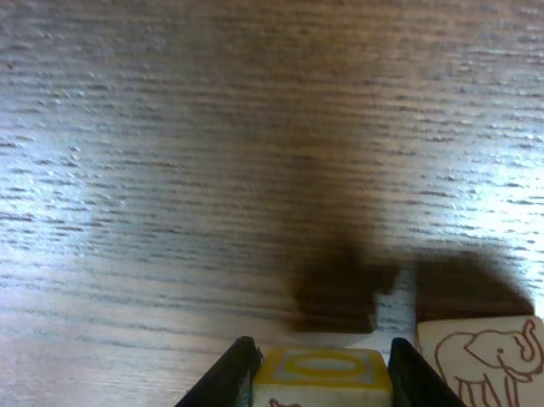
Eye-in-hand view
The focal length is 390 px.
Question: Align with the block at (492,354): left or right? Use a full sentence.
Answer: In this image, the block at (492,354) sits on the gripper's right.

